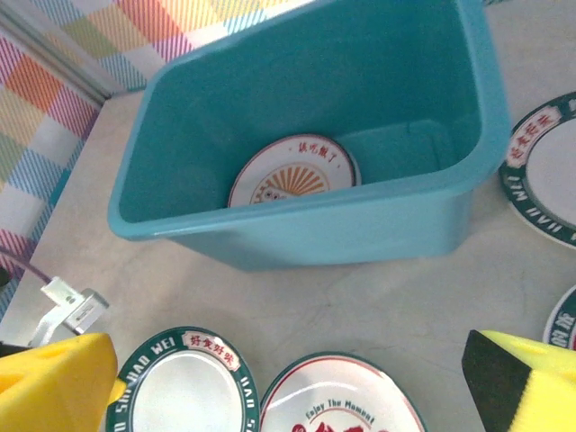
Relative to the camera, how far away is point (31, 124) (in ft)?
2.468

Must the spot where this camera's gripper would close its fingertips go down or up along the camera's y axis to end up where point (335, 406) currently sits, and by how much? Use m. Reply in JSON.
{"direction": "down", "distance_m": 0.149}

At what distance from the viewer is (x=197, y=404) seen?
15.48 inches

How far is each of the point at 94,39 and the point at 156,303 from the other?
22.32 inches

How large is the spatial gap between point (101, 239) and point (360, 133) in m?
0.474

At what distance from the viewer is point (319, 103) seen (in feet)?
1.406

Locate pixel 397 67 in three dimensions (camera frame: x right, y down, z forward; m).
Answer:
(0.120, -0.159, 0.372)

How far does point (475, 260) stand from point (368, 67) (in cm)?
22.8

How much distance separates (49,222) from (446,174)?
772 millimetres

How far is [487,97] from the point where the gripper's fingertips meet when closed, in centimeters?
20.5

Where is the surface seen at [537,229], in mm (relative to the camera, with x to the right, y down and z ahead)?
(238, 11, 328)

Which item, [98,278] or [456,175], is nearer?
[456,175]

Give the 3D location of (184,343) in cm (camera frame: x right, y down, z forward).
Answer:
(-11.5, 14.6, 40.7)

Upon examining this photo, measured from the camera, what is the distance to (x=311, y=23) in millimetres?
339

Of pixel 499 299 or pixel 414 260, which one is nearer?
pixel 499 299

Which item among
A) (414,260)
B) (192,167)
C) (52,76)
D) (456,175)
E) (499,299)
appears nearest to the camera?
(456,175)

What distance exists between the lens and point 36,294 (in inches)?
24.93

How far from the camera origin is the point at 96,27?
26.81 inches

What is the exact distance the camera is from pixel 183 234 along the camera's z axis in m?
0.291

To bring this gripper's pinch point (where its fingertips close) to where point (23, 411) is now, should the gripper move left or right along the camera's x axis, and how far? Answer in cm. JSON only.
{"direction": "left", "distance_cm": 4.8}

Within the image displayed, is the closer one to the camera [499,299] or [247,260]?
[499,299]

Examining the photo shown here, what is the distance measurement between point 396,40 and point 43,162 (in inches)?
30.50

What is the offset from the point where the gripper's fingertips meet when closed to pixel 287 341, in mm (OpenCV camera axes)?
(3, 104, 303)

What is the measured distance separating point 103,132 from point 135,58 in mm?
174

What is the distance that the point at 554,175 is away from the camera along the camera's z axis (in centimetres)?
34.5

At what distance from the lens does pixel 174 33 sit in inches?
25.69

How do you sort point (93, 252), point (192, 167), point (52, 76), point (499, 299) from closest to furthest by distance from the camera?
point (499, 299) → point (192, 167) → point (93, 252) → point (52, 76)
